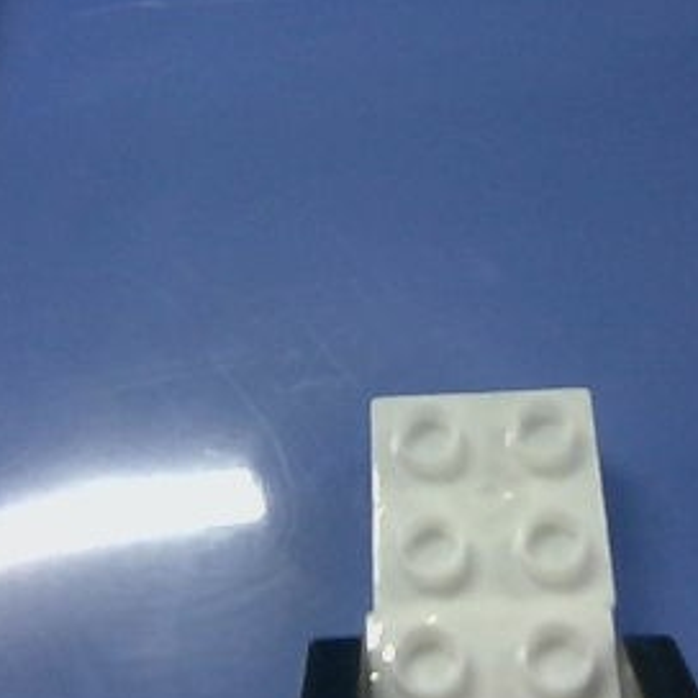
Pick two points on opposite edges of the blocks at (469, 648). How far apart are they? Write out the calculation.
Physical span ~ 3.1 cm
Opposite edges: (364, 653), (618, 641)
Span in pixels = sqrt((618 - 364)**2 + (653 - 641)**2) = 254 px
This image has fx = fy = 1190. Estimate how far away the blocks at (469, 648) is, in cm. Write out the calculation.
Distance from the camera = focal length * physical span / span in pixels = 1190 * 3.1 / 254 = 14.5 cm
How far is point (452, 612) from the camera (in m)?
0.151
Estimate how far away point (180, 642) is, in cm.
17.7
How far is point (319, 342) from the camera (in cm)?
20.3
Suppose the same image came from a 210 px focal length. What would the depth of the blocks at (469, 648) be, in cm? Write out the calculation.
Distance from the camera = focal length * physical span / span in pixels = 210 * 3.1 / 254 = 2.6 cm
